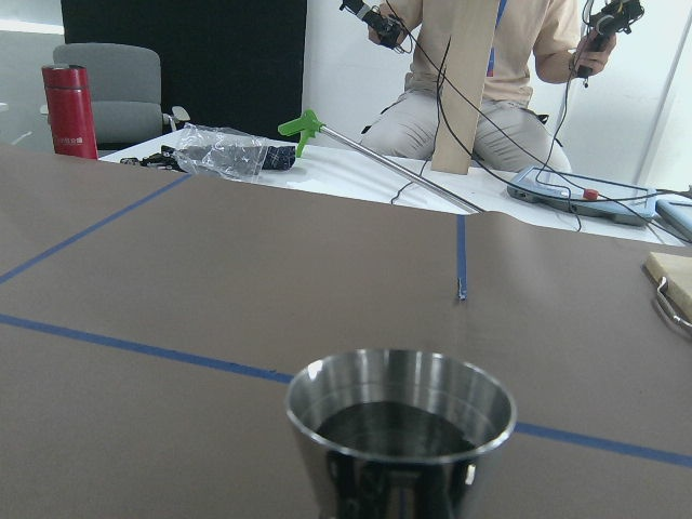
Query: Which would the camera see as farther away: the spot at pixel 601,346 or the spot at pixel 611,207? Reply in plain English.
Result: It would be the spot at pixel 611,207.
Query: From this vantage point, how far off is the spot at pixel 641,247? Round it. Reply in plain English.
Result: Close to 0.64 m.
Query: How much distance separates the camera from the spot at pixel 358,155? Round it. Reply in plain English.
Result: 1.36 m or so.
Query: Say whether the spot at pixel 448,327 is located less than 0.6 m from the camera that shot this. Reply YES or NO.
Result: YES
